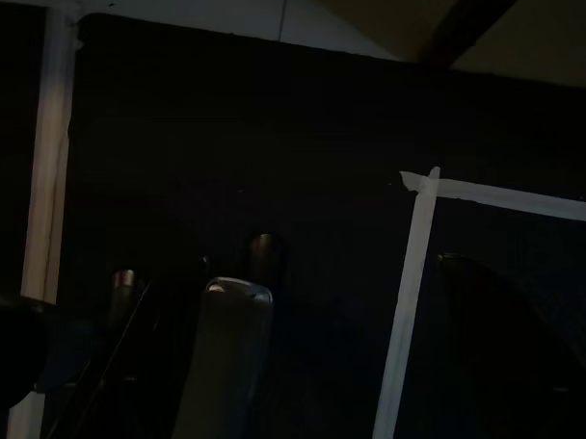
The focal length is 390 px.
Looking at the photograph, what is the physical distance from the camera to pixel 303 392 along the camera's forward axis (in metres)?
0.69

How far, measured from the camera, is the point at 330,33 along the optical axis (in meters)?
0.66

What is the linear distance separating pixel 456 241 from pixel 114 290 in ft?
1.92

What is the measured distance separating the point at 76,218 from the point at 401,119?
595 millimetres

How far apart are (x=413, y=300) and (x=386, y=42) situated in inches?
17.75

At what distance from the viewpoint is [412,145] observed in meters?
0.67

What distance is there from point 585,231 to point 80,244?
884 mm

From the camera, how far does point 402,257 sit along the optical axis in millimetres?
675

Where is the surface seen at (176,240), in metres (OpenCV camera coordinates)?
(-0.203, 0.036, 0.679)

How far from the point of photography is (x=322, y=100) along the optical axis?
666 millimetres

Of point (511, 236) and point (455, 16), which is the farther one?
point (511, 236)

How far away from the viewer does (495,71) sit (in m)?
0.66

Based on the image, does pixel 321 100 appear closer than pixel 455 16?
No

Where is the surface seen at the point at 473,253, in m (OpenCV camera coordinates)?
(0.313, 0.059, 0.672)

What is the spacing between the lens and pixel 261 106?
668 mm

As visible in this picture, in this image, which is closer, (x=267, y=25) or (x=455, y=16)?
(x=455, y=16)

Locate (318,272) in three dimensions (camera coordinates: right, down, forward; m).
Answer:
(0.045, 0.093, 0.677)

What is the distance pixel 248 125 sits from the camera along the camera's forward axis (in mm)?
669

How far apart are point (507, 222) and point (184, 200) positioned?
0.56 metres

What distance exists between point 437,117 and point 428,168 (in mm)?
89

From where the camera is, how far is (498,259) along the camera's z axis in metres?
0.67
